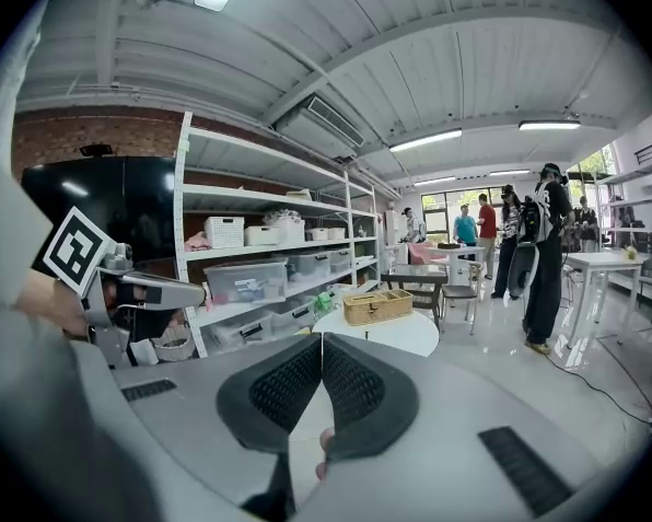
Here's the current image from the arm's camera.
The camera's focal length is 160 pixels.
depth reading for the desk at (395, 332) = 58 cm
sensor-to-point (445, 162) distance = 333 cm
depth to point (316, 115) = 167 cm
